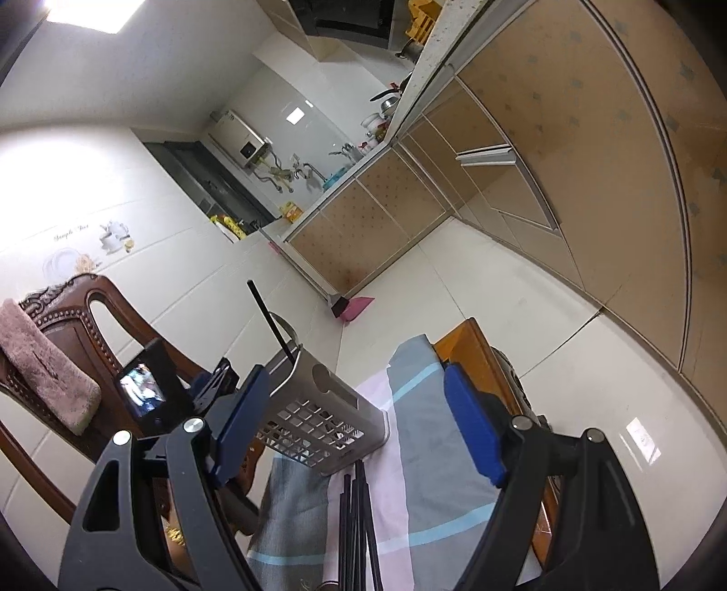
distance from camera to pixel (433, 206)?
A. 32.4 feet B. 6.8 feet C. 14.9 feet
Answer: B. 6.8 feet
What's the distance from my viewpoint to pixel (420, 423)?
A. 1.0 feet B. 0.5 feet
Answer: A. 1.0 feet
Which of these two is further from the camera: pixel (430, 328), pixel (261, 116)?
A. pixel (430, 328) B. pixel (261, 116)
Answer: B. pixel (261, 116)
